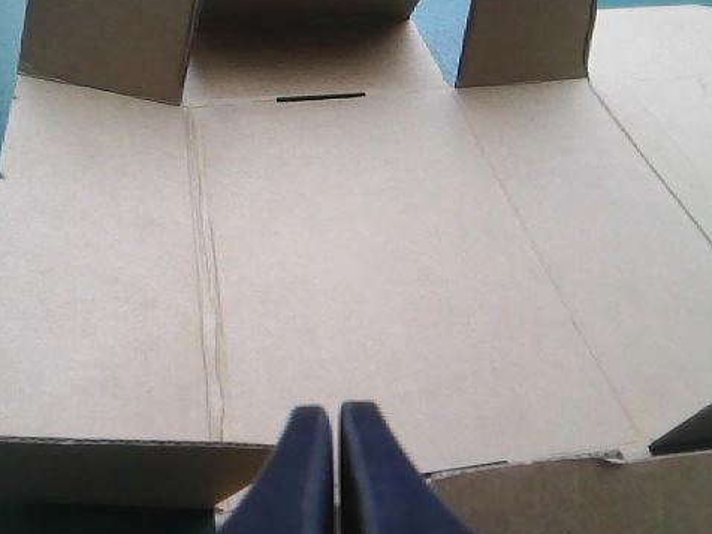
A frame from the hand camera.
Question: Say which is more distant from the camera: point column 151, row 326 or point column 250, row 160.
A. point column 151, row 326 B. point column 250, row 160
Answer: B. point column 250, row 160

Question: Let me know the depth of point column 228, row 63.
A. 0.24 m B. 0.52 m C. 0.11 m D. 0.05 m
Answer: B. 0.52 m

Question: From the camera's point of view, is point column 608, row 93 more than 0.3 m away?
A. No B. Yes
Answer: B. Yes

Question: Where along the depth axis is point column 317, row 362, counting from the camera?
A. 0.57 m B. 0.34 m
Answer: B. 0.34 m

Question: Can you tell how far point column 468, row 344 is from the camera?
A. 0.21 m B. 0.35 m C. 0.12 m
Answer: B. 0.35 m

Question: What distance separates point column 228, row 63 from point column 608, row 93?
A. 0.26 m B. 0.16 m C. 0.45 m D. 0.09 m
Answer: A. 0.26 m

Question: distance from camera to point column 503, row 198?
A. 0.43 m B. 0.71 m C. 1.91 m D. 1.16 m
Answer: A. 0.43 m

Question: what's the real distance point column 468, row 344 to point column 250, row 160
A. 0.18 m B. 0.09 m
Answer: A. 0.18 m

